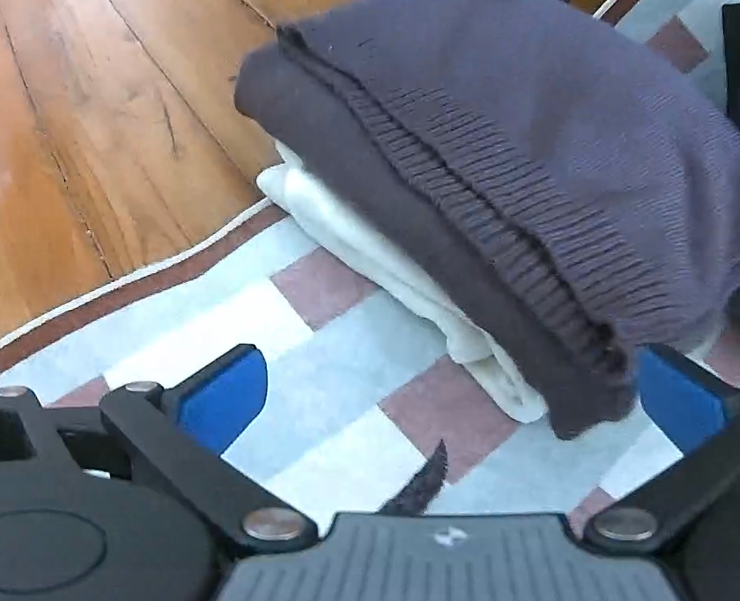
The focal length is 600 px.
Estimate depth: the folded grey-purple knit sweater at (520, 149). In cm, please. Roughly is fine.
33
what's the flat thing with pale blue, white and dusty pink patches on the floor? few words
a patterned rug or mat
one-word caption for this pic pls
Laundry
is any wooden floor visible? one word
Yes
